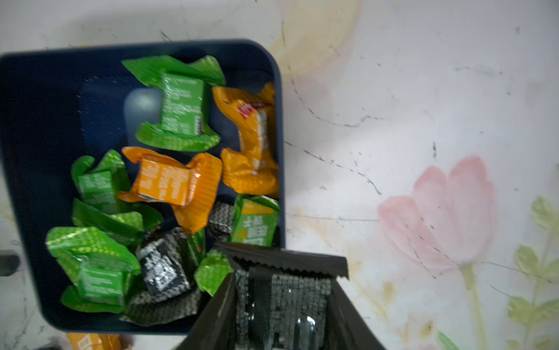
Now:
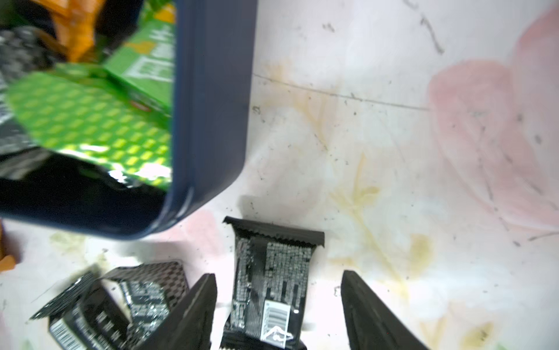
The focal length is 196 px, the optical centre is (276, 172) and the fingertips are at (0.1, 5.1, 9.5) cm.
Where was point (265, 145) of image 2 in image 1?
[297, 248]
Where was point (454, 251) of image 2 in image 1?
[405, 287]
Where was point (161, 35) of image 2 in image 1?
[248, 223]
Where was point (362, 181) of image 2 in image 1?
[352, 259]
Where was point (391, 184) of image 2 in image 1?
[367, 258]
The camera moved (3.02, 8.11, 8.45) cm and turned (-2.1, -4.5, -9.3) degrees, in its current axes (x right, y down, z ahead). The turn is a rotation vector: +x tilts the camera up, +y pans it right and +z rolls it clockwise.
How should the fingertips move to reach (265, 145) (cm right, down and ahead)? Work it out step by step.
In image 1: (297, 248)
Lens distortion: small, but non-square pixels can throw off triangulation
Depth by eye ~ 11.0 cm
Right of the camera = (x - centre x) * depth / focal length = (265 - 276) * 11.0 / 196 = -0.6 cm
Down from the camera = (y - centre y) * depth / focal length = (145 - 172) * 11.0 / 196 = -1.5 cm
Offset = (right, down, depth) - fingertips = (-0.6, -1.5, 11.0) - (0.1, 5.1, 9.5) = (-0.7, -6.6, 1.5) cm
Is that point where the fingertips would close? no
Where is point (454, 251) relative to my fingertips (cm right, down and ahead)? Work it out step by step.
In image 1: (405, 287)
Lens distortion: small, but non-square pixels can throw off triangulation
Depth by eye ~ 10.6 cm
Right of the camera ~ 9.7 cm
Down from the camera ~ 4.0 cm
Offset = (right, down, depth) - fingertips = (9.7, 4.0, 10.6) - (0.1, 5.1, 9.5) = (9.6, -1.1, 1.1) cm
Is that point where the fingertips would close? no
